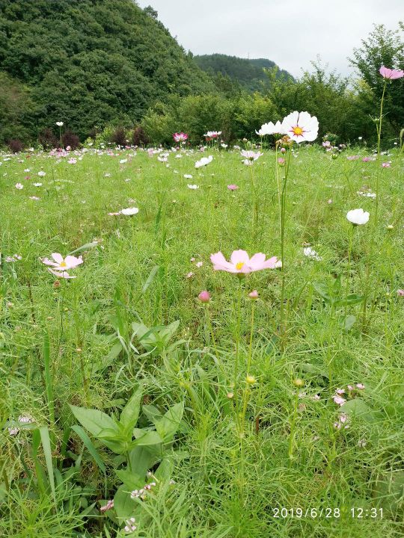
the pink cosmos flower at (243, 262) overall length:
72 millimeters
